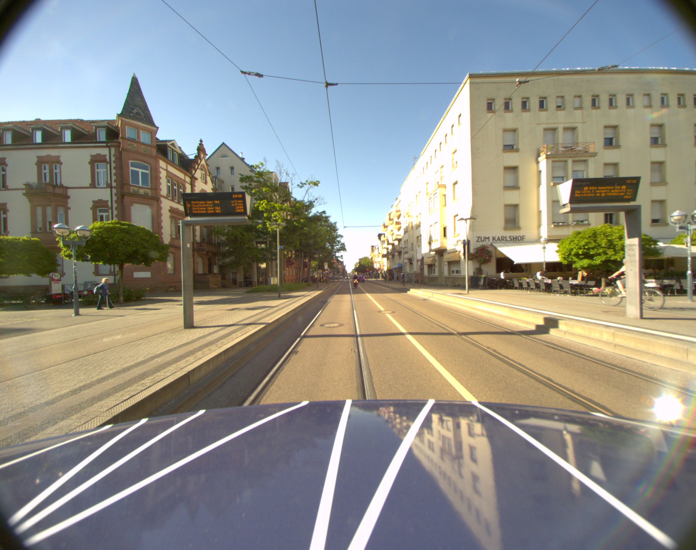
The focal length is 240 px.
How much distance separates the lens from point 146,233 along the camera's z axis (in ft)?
51.4

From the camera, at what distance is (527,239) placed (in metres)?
21.1

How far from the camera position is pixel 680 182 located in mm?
21043

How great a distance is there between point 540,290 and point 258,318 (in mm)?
19396

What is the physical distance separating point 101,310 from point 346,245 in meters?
51.5

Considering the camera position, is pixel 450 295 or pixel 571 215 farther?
pixel 450 295

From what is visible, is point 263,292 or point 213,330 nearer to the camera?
point 213,330

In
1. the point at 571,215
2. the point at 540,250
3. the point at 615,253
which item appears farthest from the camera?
the point at 540,250

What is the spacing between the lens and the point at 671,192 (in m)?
21.1

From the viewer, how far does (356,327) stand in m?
7.86

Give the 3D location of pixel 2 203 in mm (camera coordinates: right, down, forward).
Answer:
(-30950, -6618, 21796)

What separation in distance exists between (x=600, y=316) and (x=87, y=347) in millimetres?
13751

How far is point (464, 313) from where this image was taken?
9775 mm

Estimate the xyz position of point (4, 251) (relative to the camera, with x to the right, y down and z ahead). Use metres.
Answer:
(-20.81, -1.60, 14.73)

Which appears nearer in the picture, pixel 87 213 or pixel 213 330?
pixel 213 330

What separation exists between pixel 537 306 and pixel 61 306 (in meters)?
26.1

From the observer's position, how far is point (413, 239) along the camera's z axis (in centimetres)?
4038

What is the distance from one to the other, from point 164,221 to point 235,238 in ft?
31.0

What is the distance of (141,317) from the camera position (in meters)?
10.5

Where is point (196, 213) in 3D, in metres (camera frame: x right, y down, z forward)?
(-3.85, -1.61, 6.15)

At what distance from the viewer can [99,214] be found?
2199 cm

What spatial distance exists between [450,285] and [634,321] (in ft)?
66.9

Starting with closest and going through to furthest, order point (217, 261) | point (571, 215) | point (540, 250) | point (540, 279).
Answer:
point (571, 215)
point (540, 279)
point (540, 250)
point (217, 261)
